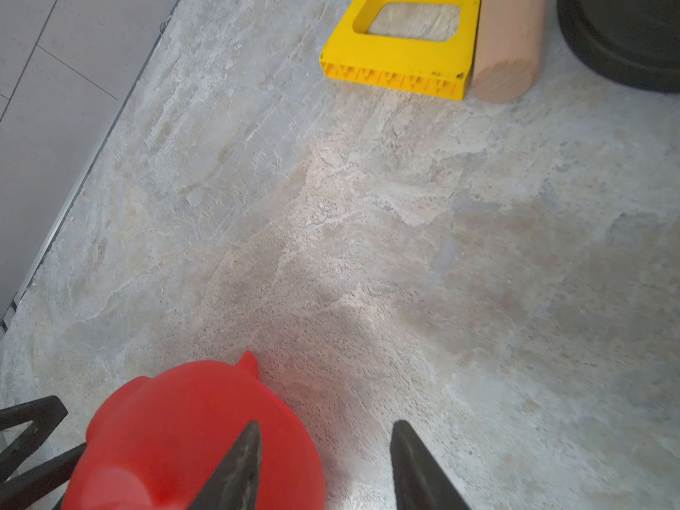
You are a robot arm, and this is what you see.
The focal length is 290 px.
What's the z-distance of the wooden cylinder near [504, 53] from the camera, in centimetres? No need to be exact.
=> 15 cm
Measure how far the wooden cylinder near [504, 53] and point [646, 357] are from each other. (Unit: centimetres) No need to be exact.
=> 15 cm
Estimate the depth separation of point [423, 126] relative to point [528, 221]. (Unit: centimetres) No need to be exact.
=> 3 cm
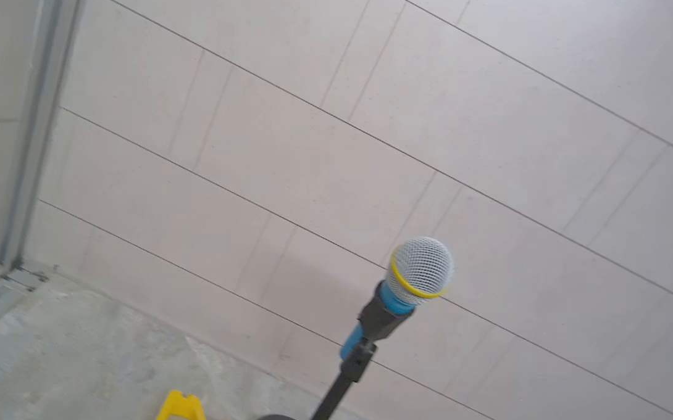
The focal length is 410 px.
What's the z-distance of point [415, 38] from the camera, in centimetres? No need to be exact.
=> 49 cm
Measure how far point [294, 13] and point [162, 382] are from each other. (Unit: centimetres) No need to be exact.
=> 41 cm
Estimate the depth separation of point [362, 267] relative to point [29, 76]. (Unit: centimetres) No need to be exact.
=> 14 cm
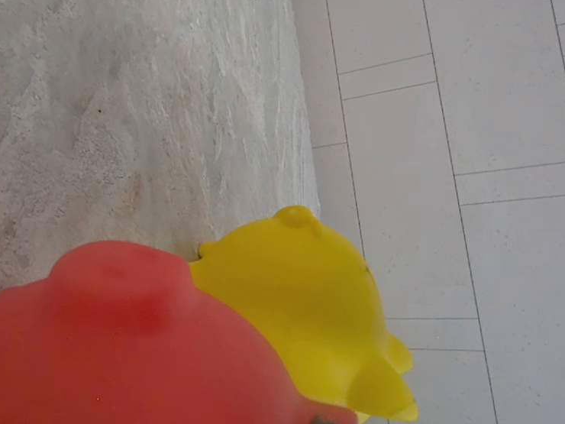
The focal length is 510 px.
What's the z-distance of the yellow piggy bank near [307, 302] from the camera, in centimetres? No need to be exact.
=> 29 cm
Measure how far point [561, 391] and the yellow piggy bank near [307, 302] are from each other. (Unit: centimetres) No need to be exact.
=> 59 cm
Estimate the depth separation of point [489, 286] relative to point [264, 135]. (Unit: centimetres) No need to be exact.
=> 28 cm
